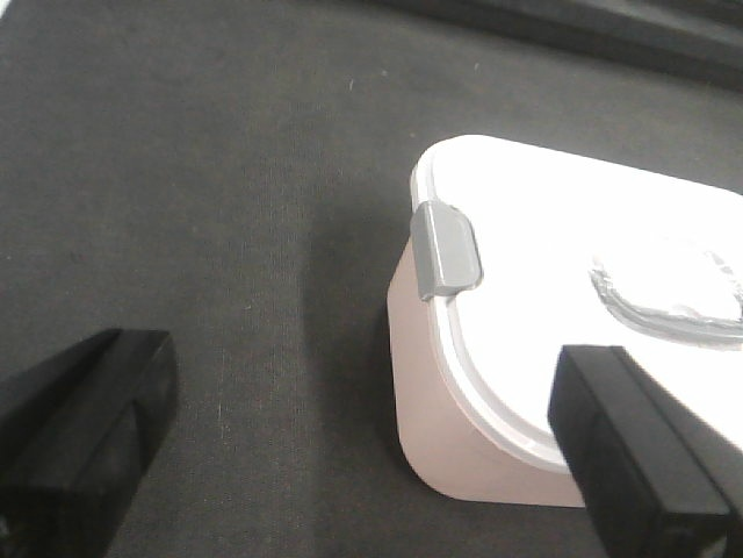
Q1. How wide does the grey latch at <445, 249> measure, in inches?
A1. approximately 1.4 in

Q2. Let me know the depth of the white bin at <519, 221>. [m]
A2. approximately 0.354 m

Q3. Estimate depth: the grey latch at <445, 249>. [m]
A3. approximately 0.322 m

